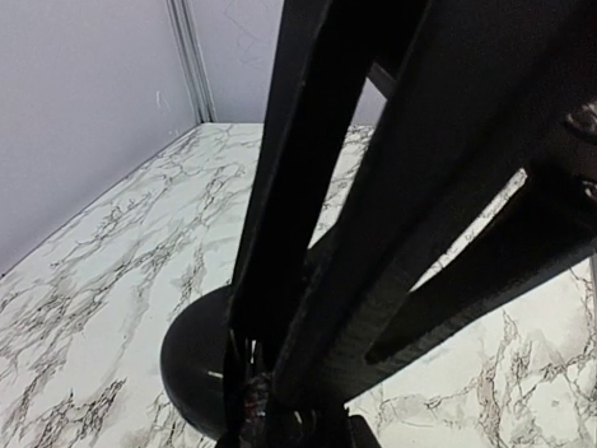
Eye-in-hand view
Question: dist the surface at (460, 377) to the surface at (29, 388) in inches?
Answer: 15.5 inches

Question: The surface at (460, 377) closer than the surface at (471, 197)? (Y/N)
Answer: N

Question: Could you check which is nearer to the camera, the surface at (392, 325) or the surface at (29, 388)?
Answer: the surface at (392, 325)

